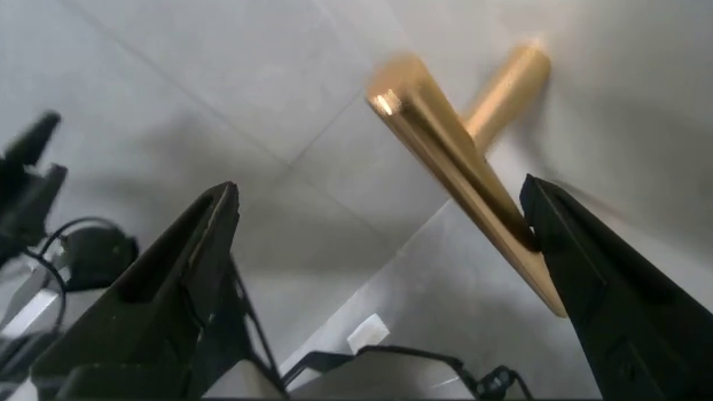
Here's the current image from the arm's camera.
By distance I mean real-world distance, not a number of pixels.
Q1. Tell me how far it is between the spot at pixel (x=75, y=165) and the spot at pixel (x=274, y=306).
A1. 50.1 cm.

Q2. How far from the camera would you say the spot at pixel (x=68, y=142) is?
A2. 52.4 cm.

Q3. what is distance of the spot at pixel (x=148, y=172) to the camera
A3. 59.0 cm.

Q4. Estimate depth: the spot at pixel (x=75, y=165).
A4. 54.9 cm.

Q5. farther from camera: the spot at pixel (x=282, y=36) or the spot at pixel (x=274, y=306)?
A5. The spot at pixel (x=274, y=306).

